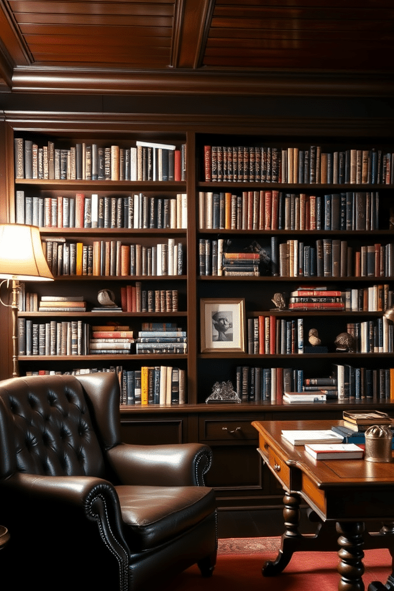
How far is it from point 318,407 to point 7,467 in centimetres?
212

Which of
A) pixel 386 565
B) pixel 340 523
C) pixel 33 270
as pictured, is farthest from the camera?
pixel 33 270

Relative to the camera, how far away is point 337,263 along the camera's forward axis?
15.0ft

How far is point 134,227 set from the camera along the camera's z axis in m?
4.53

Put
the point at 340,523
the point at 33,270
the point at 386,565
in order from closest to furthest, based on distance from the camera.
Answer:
the point at 340,523 < the point at 386,565 < the point at 33,270

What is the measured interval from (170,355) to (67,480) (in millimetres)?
1835

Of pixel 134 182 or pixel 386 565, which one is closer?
pixel 386 565

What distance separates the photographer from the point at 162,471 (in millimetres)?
3383

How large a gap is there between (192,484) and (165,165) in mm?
2119

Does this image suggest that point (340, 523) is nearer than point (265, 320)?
Yes

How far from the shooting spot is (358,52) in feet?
13.5

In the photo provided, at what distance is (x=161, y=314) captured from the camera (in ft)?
14.7

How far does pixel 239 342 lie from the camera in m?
4.61

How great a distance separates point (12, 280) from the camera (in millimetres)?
4225

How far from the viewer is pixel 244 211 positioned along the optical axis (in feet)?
14.9

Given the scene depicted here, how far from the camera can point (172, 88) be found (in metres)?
4.47

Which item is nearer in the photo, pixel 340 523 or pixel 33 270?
pixel 340 523

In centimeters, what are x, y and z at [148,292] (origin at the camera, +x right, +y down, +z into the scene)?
(-31, -2, 455)

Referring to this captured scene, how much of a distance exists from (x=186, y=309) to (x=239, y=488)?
120 centimetres

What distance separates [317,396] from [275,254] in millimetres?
965

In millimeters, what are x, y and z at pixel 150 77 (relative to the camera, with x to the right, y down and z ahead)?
(-277, -1307, 4428)

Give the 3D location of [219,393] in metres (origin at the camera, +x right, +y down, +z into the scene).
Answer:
(0.14, 0.63, 4.49)

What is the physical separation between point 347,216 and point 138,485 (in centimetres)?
226
